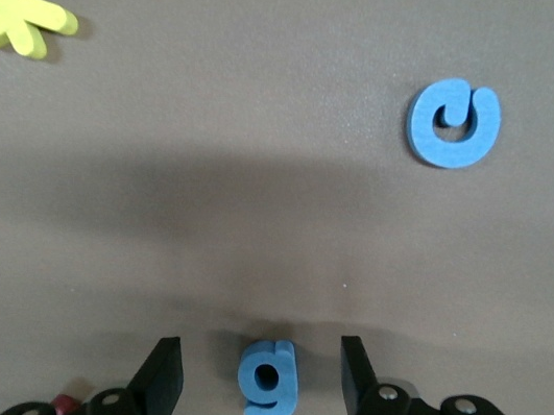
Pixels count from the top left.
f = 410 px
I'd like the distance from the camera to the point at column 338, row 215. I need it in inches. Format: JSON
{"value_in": 6.1}
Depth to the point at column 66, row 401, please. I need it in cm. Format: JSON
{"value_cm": 17.3}
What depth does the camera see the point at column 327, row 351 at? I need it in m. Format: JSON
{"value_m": 0.164}
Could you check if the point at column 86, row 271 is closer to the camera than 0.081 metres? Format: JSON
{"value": false}
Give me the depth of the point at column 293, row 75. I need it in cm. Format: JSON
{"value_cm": 14.9}
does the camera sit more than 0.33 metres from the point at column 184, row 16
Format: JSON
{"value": false}
